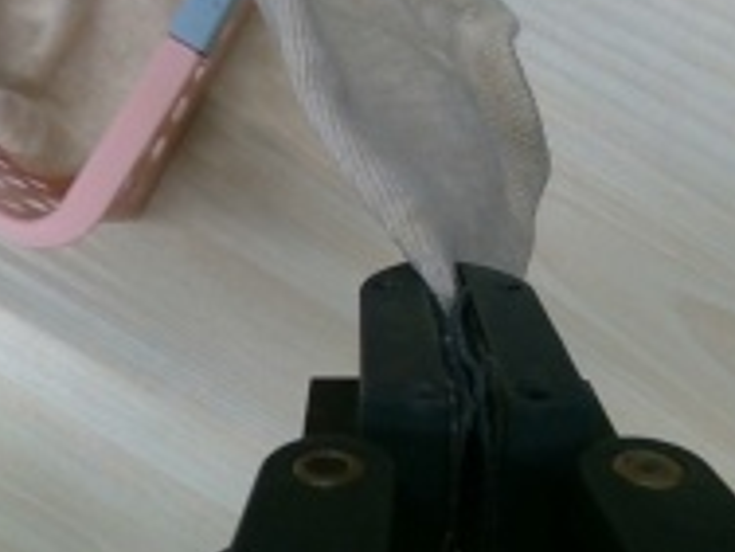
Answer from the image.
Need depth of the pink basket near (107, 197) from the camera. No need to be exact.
22 cm.

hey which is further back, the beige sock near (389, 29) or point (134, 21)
Point (134, 21), by depth.

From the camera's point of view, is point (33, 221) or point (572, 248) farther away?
Point (572, 248).

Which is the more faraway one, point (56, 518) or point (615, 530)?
Farther: point (56, 518)

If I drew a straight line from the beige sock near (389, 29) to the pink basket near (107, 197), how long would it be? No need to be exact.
Somewhere around 10 cm.

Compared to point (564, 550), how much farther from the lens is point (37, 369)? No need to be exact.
The gap is 22 cm.

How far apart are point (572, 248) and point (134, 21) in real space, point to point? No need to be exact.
Best guess: 17 cm.

